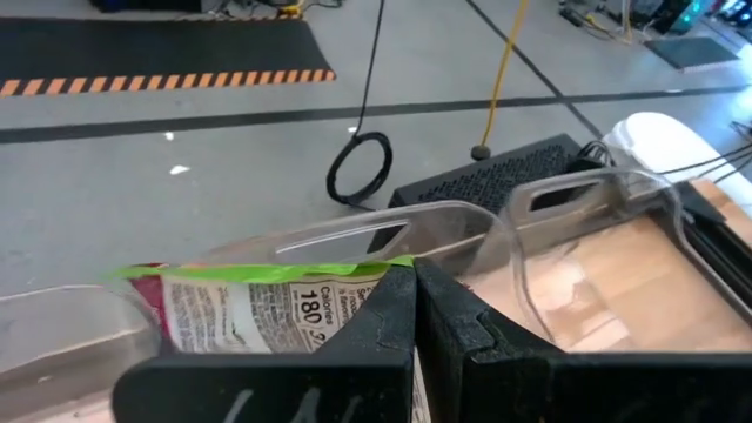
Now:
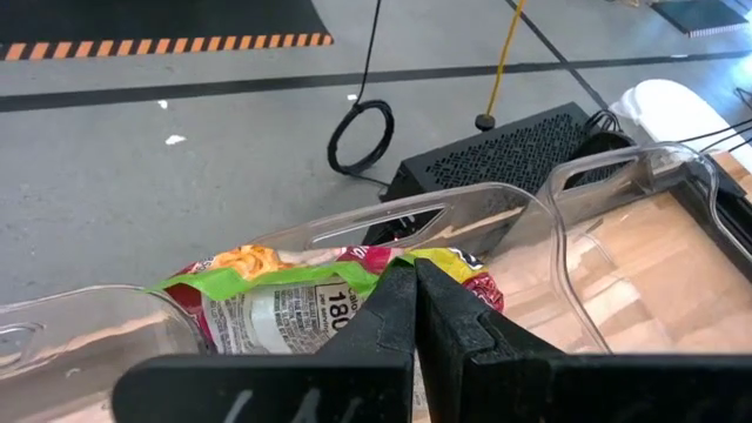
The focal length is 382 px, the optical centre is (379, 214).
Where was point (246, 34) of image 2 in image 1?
[252, 70]
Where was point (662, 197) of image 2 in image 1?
[640, 223]
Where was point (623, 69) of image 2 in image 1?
[619, 104]
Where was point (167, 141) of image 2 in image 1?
[171, 171]
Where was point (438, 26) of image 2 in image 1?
[437, 63]
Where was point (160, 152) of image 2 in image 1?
[164, 181]
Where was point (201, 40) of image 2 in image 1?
[209, 76]
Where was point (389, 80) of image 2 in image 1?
[388, 113]
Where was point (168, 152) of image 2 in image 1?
[172, 181]
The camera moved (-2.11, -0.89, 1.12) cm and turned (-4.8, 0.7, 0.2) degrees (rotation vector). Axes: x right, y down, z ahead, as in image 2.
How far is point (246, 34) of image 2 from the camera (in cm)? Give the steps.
Same point in image 1: (252, 70)
Lens distortion: small
Corrected for the turn = (252, 70) rotated by (4.8, -0.7, -0.2) degrees = (241, 32)
Parallax in x = 241 - 246 = -5 px, too small to triangulate
Depth ≈ 162.5 cm
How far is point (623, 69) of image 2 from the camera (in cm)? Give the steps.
Same point in image 1: (619, 104)
Lens distortion: small
Corrected for the turn = (619, 104) rotated by (4.8, -0.7, -0.2) degrees = (619, 69)
Parallax in x = 619 - 623 = -4 px, too small to triangulate
Depth ≈ 250.2 cm
